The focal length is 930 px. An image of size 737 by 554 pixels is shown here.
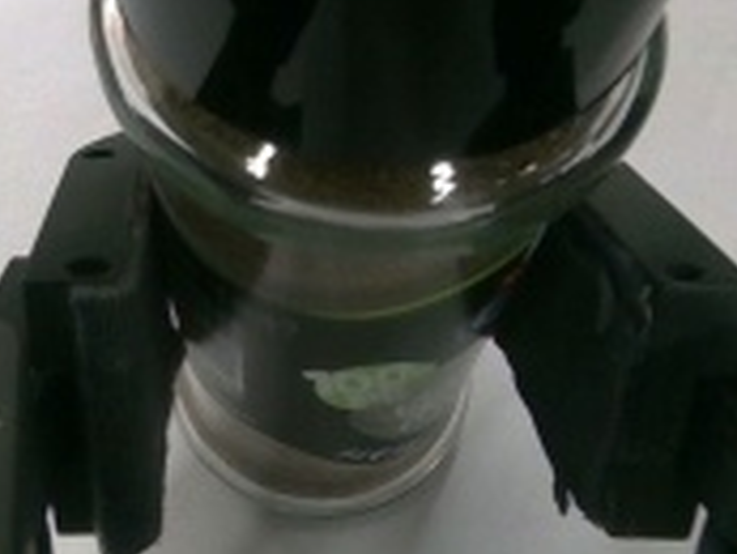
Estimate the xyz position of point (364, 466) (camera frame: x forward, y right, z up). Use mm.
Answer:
(102, -1, -21)

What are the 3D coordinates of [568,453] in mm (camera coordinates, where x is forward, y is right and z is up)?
(79, 16, -15)

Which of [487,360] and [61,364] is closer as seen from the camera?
[61,364]

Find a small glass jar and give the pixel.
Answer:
(330,406)

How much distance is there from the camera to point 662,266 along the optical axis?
2.77 inches

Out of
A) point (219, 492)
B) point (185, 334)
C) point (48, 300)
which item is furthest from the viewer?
point (219, 492)

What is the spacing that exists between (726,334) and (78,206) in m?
0.05

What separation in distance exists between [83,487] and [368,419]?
3.0 cm

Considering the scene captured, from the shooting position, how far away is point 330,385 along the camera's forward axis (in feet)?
0.27

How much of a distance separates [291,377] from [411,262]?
0.02 meters

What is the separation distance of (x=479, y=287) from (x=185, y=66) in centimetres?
3.0

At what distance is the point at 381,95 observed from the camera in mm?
50

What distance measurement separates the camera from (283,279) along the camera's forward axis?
0.219ft

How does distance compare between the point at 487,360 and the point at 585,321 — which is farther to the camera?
the point at 487,360

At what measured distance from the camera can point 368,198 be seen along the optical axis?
0.06 meters

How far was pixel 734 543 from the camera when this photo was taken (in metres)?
0.06

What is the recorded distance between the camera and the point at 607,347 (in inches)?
2.84

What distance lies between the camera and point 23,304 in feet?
0.22
